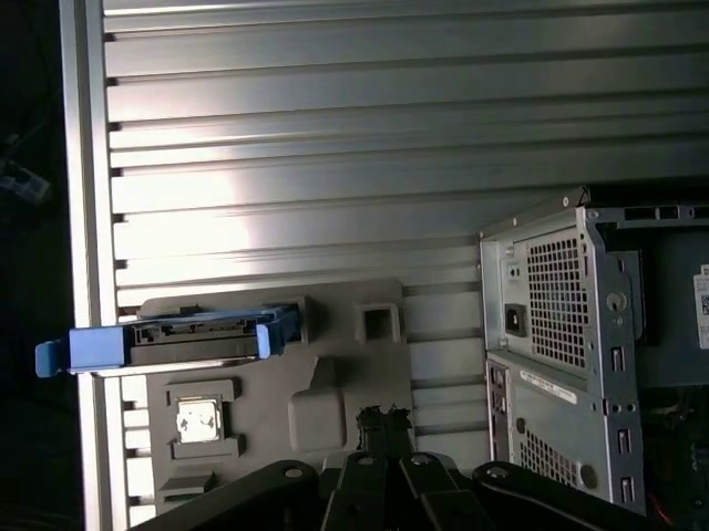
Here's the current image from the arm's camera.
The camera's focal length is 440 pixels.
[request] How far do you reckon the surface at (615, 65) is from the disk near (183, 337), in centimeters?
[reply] 41.5
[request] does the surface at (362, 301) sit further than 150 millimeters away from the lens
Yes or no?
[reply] yes
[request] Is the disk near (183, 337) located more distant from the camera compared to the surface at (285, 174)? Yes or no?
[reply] no
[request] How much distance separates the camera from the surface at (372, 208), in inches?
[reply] 14.7
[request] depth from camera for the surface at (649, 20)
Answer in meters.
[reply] 0.384
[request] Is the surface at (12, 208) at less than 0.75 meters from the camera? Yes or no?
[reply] no
